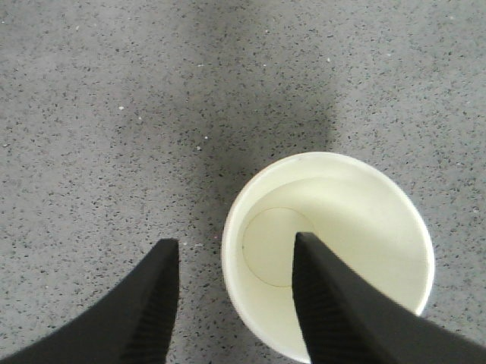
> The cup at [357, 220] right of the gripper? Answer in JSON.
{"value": true}
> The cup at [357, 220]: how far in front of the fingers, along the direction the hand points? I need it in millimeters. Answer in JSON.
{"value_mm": 63}
